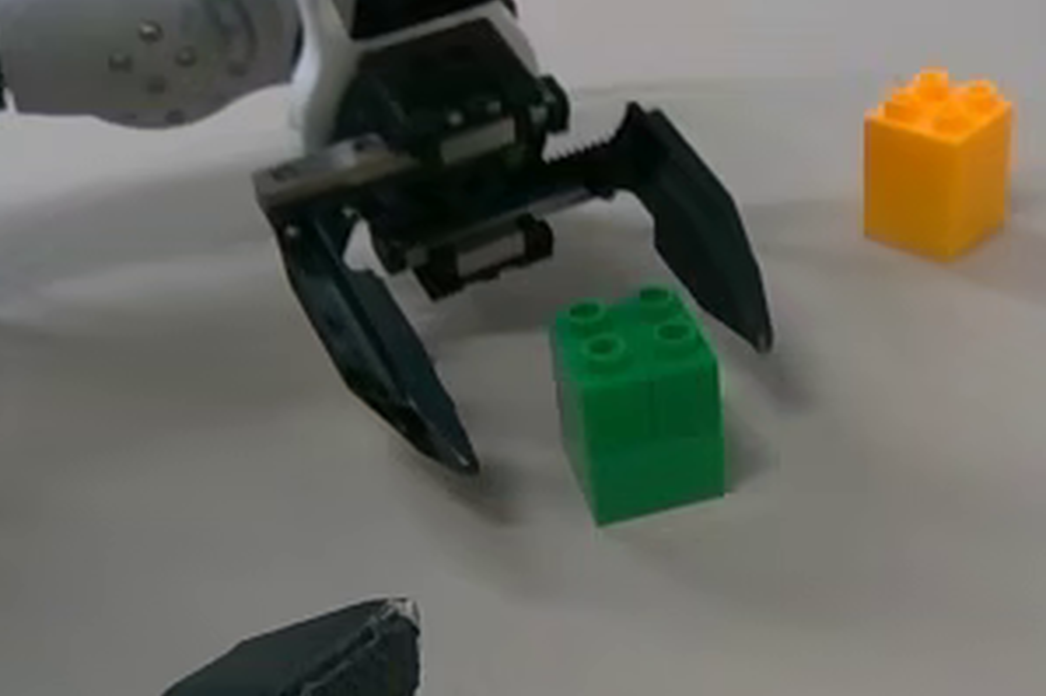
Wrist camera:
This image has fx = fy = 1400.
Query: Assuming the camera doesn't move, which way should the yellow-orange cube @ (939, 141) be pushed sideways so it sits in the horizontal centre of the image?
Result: left
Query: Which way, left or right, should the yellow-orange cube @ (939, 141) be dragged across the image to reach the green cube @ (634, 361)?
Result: left
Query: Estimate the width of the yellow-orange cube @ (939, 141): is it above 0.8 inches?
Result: Yes.
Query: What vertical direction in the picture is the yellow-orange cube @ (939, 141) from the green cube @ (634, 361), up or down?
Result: up
